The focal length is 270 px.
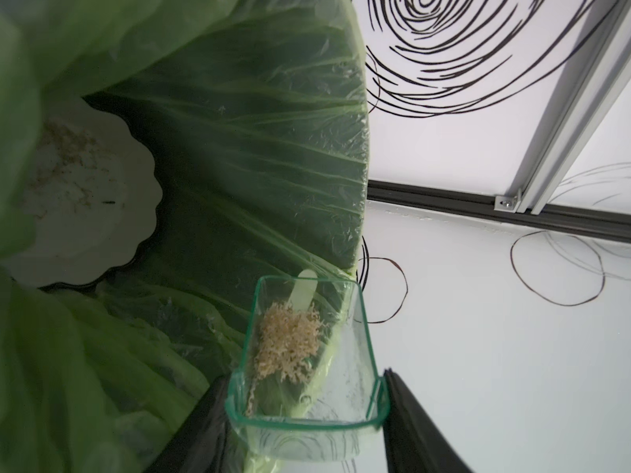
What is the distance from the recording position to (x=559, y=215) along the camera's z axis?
442 mm

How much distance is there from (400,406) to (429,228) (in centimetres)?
48.7

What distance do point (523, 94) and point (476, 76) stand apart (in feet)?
0.198

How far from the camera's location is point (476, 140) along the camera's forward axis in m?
0.410

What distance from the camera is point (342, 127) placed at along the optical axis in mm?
168

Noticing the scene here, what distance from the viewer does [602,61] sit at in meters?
0.263

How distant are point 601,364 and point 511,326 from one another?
0.328 ft

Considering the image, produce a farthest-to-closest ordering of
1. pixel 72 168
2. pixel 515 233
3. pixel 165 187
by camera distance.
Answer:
pixel 515 233 > pixel 165 187 > pixel 72 168

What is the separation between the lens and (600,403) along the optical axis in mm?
346

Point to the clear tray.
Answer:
(359, 323)

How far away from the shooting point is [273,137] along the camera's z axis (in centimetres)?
18.8

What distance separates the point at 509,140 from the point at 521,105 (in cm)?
5.5

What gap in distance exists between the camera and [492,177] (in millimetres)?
451

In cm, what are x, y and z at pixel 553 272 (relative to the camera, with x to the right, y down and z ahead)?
(37.2, 5.3, 42.9)

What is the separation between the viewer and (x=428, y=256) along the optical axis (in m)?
0.494

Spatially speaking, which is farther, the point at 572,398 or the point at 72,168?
the point at 572,398

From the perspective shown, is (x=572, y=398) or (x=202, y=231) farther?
(x=572, y=398)

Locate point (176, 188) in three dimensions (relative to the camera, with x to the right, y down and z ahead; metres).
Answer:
(-0.137, -0.044, 0.255)
